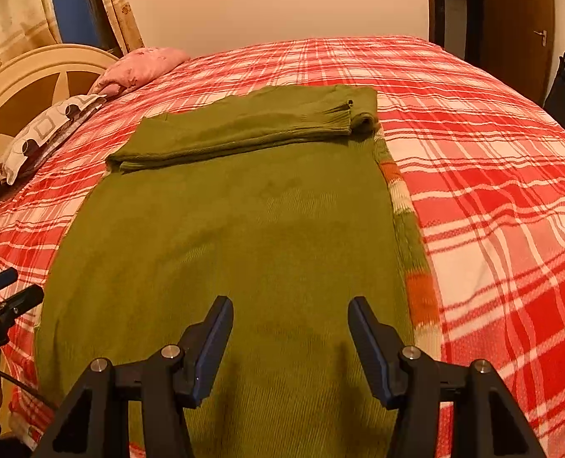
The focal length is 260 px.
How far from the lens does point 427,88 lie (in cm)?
39.4

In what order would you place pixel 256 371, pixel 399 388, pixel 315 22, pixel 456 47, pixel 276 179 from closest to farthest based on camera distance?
pixel 399 388
pixel 256 371
pixel 276 179
pixel 315 22
pixel 456 47

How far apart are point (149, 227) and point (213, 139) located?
0.144m

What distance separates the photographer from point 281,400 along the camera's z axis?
121 mm

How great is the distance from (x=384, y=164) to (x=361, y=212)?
69mm

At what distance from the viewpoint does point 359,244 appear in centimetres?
17.4

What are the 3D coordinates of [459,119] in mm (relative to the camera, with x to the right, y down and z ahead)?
(270, -172, 298)

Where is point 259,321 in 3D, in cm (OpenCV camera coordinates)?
(-1.4, 5.8, 15.3)

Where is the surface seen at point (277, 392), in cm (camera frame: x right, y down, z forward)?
(-0.3, 9.3, 12.4)

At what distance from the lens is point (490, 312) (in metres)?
0.116

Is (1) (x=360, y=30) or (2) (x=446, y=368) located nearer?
(2) (x=446, y=368)

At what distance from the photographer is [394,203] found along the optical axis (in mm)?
189

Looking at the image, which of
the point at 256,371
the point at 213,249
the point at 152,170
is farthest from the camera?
the point at 152,170

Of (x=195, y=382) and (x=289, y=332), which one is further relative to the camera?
(x=289, y=332)

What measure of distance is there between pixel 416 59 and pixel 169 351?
34.44 inches

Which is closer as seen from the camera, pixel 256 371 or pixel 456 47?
pixel 256 371

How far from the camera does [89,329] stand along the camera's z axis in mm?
167

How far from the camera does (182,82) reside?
709 millimetres

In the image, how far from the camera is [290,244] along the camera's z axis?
184 millimetres

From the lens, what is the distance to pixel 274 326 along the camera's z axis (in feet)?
0.490

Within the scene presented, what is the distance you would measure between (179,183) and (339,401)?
0.259 m

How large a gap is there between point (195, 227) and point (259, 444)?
6.78 inches

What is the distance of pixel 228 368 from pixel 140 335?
0.076 m
